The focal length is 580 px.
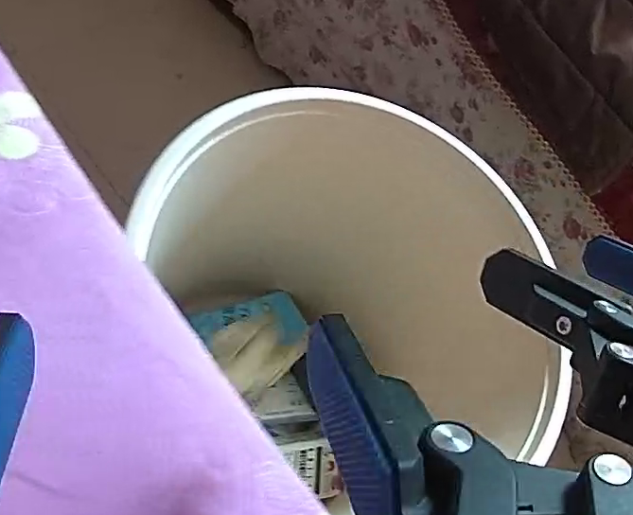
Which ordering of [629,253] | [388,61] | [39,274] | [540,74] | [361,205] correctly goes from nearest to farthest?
1. [39,274]
2. [629,253]
3. [361,205]
4. [540,74]
5. [388,61]

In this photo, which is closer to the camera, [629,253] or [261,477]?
[261,477]

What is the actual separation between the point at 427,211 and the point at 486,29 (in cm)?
22.7

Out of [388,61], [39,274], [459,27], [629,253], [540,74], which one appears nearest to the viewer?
[39,274]

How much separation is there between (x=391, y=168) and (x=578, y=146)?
0.225m

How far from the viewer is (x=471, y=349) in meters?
0.395

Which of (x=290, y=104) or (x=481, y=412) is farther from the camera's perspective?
(x=481, y=412)

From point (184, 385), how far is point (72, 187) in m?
0.065

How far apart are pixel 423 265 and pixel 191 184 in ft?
0.625

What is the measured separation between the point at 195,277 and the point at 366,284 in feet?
0.439

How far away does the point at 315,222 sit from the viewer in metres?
0.423

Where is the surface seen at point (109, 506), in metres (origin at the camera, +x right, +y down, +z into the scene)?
(-0.044, 0.059, 0.120)

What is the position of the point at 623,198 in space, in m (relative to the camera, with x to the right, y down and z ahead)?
(0.292, -0.043, 0.490)

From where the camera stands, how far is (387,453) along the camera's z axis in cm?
8.5

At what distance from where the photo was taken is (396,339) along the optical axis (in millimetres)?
465

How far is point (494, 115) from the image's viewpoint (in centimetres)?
56.9

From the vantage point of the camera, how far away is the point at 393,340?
0.470 m

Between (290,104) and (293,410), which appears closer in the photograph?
(290,104)

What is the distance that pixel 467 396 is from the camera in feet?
1.294

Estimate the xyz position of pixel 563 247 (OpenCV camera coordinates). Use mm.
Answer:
(265, -3, 579)

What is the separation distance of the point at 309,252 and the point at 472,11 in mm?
282

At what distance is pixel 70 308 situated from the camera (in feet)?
0.454

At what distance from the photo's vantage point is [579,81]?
1.507 ft
